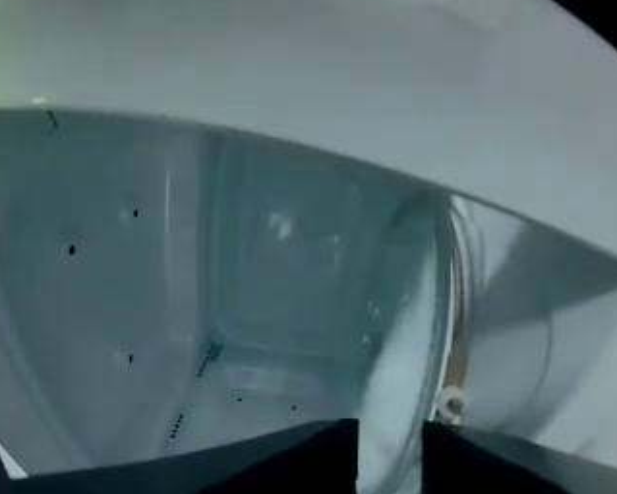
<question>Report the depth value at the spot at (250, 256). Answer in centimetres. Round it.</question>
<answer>31 centimetres</answer>
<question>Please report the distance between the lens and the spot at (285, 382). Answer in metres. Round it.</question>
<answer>0.33 metres</answer>
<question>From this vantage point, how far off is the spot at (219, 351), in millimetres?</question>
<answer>341 millimetres</answer>
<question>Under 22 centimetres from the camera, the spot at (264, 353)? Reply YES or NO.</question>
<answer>NO</answer>
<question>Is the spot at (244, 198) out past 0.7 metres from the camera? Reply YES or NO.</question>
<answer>NO</answer>
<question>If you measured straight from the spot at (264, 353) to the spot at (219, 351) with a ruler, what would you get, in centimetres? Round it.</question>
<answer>5 centimetres</answer>
